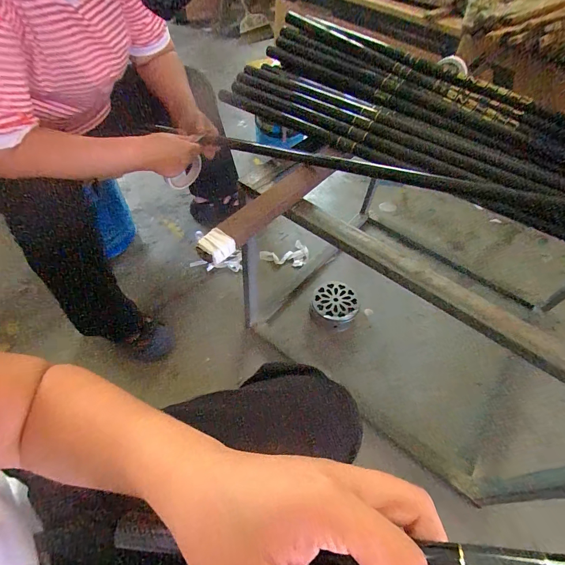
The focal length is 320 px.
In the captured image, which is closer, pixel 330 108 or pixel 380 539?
pixel 380 539

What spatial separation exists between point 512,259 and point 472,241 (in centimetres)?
14.4

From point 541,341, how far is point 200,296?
846mm

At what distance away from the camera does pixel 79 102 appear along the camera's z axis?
0.624m

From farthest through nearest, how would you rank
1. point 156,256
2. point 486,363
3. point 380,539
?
point 156,256, point 486,363, point 380,539

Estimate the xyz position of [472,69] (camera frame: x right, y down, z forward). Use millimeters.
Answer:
(721, -808, 1227)

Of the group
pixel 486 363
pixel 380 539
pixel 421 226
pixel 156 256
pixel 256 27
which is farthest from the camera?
pixel 256 27

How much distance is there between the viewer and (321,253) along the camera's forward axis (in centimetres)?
107.0

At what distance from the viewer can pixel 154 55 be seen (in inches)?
29.73

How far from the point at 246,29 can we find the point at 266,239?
1754 mm

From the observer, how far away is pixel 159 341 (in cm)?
90.6

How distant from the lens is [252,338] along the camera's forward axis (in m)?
0.927

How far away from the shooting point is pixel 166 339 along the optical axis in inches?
35.65

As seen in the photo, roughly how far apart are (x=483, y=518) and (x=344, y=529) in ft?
2.437

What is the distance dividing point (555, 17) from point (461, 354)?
3.806 feet

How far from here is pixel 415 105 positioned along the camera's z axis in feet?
1.946

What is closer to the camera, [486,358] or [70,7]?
[70,7]

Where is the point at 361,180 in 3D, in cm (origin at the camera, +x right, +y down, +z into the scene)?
(32.0, -41.1, 130.6)

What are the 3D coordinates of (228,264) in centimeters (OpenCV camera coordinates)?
(-17.4, -5.8, 103.6)

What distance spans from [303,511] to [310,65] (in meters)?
0.791

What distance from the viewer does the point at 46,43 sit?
0.519 m

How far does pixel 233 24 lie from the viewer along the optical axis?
2.117 meters

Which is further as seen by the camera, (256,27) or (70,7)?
(256,27)
